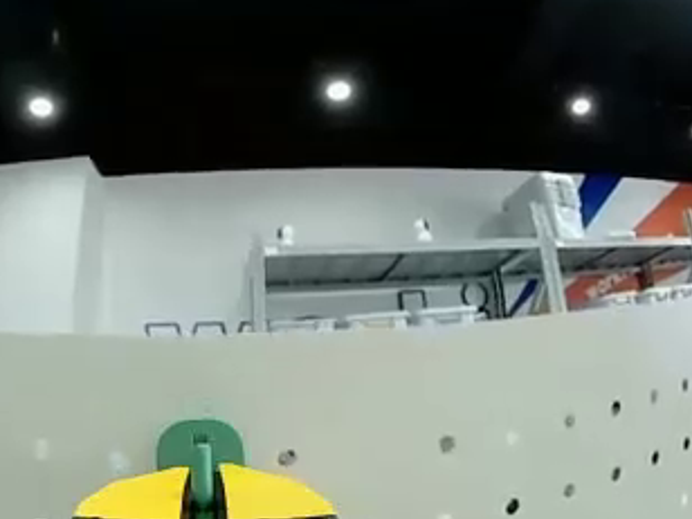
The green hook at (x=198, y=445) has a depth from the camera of 0.1 metres.
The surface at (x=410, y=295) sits 2.8 metres from the camera.
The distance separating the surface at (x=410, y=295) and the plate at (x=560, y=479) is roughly 2.7 metres.
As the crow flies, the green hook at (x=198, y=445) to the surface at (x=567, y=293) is 3.2 metres.
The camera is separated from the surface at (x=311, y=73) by 2.5 metres.
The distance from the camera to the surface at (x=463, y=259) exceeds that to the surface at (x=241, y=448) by 2.4 metres.
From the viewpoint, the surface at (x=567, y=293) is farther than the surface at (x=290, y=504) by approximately 2.8 metres.
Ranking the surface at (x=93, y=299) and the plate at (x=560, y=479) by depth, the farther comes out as the surface at (x=93, y=299).
